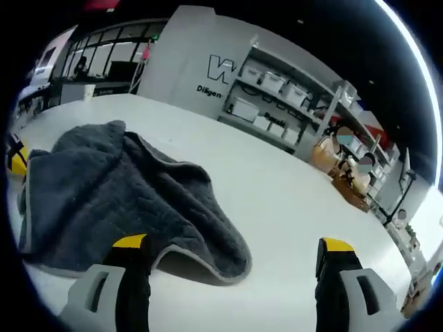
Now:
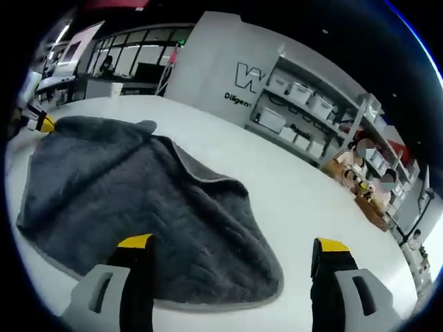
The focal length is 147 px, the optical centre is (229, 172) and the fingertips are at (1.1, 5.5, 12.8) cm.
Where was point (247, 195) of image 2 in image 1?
[210, 183]
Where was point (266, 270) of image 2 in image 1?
[233, 249]
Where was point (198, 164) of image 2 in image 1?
[164, 154]
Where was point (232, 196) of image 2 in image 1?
[196, 183]
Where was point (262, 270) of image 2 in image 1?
[229, 249]
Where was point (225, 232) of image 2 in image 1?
[191, 214]
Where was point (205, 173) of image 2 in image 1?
[169, 162]
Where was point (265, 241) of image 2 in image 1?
[230, 223]
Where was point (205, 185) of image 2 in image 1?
[171, 169]
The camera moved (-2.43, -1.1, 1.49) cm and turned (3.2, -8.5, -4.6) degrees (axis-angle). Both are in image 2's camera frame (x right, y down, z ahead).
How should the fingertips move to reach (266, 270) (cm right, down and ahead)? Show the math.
Match in image 1: (233, 249)
Lens distortion: too large to triangulate
Depth by eye ≈ 14.5 cm
Right of the camera ≈ 4.5 cm
Down from the camera ≈ 11.8 cm
From the fingertips = (right, down, depth) - fingertips = (4.5, 11.8, 14.5) - (1.1, 5.5, 12.8) = (3.4, 6.3, 1.7) cm
If I closed now, would that point be between the fingertips? no
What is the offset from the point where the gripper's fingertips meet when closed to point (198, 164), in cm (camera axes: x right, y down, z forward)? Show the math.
Match in image 1: (164, 154)
Lens distortion: small
With the camera's turn undone = (164, 154) rotated by (-3.2, 8.5, 4.6) degrees = (190, 159)
Parallax in x = 190 - 198 = -8 px, too small to triangulate
Depth by eye ≈ 25.7 cm
Right of the camera = (x - centre x) × depth / focal length = (198 - 229) × 25.7 / 147 = -5.4 cm
Down from the camera = (y - centre y) × depth / focal length = (164 - 172) × 25.7 / 147 = -1.4 cm
From the fingertips = (right, down, depth) - fingertips = (-5.4, -1.4, 25.7) - (1.1, 5.5, 12.8) = (-6.5, -6.9, 12.9) cm
If I closed now, would that point be between the fingertips? no
